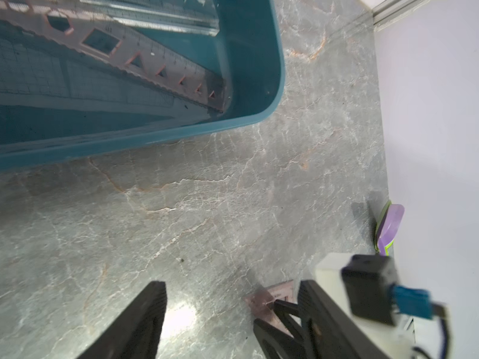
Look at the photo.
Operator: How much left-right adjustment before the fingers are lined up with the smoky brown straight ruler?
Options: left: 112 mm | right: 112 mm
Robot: left: 112 mm
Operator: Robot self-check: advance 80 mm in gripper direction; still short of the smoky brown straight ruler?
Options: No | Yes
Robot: Yes
